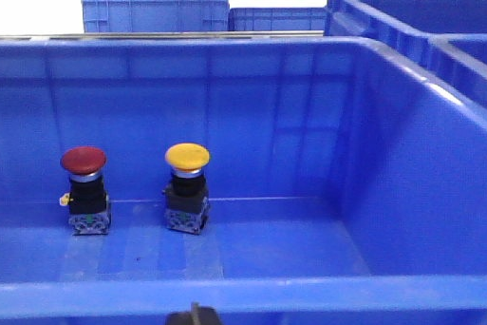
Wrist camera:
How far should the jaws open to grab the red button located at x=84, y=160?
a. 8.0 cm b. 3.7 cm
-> b. 3.7 cm
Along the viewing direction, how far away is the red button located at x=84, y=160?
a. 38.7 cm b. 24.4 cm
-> a. 38.7 cm
